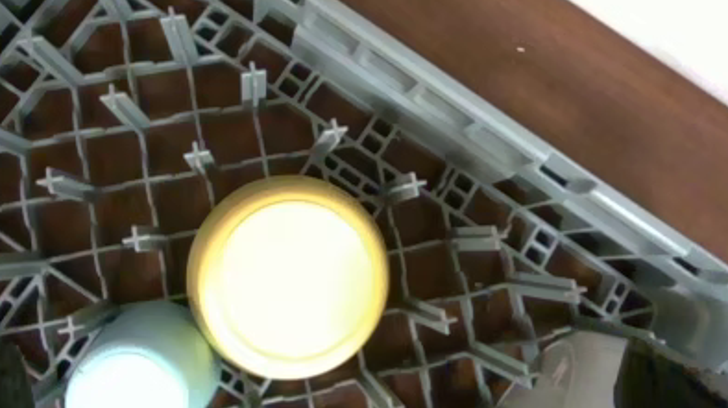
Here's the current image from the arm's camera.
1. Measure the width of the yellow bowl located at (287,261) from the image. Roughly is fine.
~106 mm.
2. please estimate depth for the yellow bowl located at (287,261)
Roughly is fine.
~313 mm.
